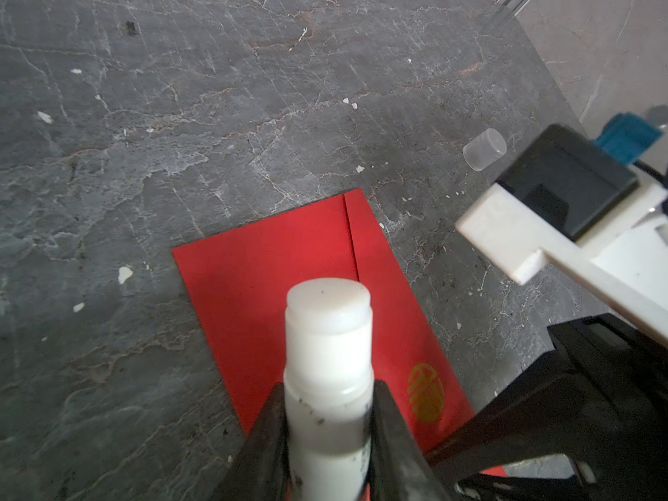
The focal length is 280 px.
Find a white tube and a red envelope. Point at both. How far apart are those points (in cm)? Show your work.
White tube: pixel (329, 314), depth ≈ 6.6 cm
Red envelope: pixel (242, 268), depth ≈ 13.0 cm
Offset across the image ≈ 4.0 cm
Depth offset = 13.0 - 6.6 = 6.4 cm
Straight-line distance = sqrt(offset across the image^2 + depth offset^2) = sqrt(4.0^2 + 6.4^2) = 7.5 cm
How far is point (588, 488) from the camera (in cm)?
9.4
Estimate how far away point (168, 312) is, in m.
0.112
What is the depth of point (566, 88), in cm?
50.3
